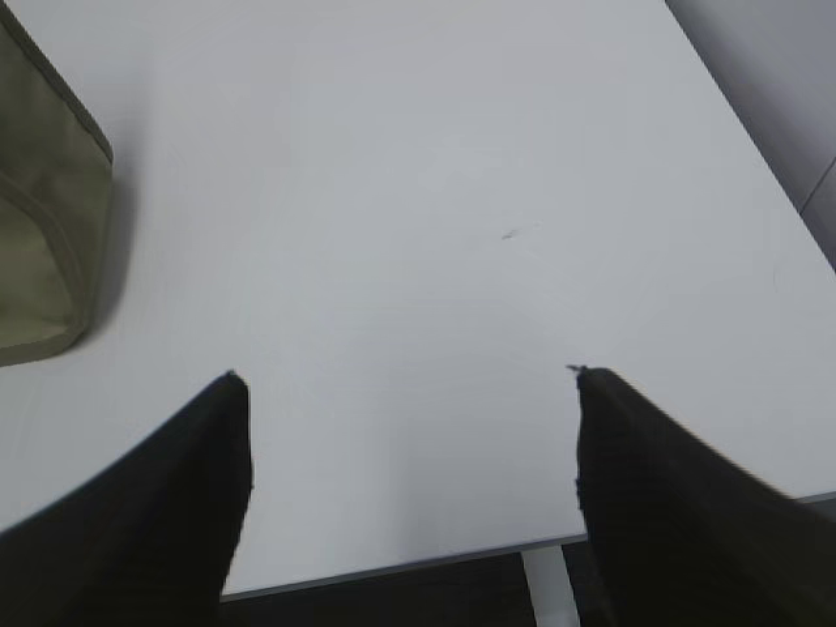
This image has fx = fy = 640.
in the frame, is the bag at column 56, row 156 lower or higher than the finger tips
higher
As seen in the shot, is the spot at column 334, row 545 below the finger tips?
yes
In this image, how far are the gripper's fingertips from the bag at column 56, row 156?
around 36.5 centimetres
